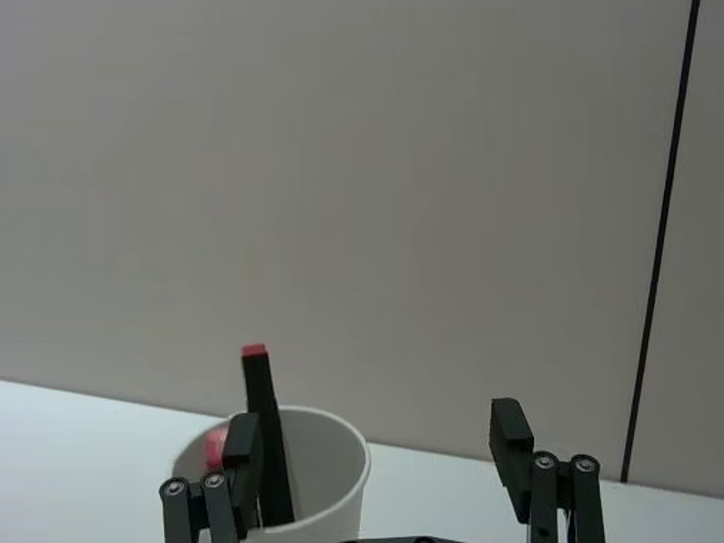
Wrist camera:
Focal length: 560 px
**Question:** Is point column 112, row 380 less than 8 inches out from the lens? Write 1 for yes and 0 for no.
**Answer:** 0

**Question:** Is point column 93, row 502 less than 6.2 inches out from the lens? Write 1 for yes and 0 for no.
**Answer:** 0

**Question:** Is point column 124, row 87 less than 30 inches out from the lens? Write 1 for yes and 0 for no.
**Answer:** 1

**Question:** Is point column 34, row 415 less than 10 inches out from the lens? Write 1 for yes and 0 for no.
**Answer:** 0

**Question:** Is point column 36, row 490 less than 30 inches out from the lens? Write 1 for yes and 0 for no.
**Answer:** 1

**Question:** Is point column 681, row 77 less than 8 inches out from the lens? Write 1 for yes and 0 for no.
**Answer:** 0

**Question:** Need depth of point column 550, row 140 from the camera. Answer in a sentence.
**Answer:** Relative to the camera, point column 550, row 140 sits at a depth of 13.1 inches.

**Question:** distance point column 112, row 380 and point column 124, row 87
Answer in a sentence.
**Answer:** Point column 124, row 87 lies at a distance from point column 112, row 380 of about 10.0 inches.

